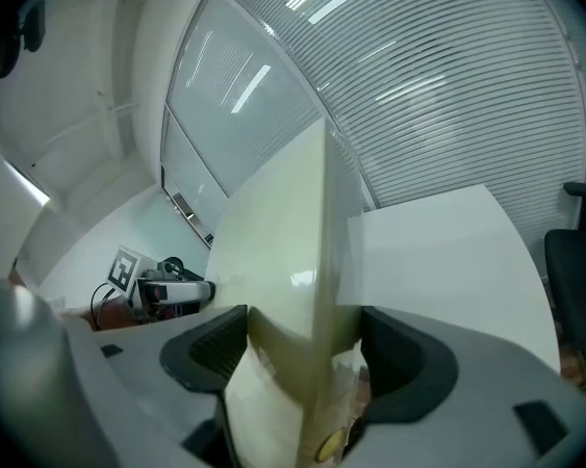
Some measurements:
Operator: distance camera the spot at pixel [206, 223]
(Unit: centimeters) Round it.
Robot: About 197cm
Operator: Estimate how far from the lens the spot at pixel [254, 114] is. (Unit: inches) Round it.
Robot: About 27in
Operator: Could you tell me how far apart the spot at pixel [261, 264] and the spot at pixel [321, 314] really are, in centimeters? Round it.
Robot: About 6cm
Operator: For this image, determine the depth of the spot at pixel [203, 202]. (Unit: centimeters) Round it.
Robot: About 164cm
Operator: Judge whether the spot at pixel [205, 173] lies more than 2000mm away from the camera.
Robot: No
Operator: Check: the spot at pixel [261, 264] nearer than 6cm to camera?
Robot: No
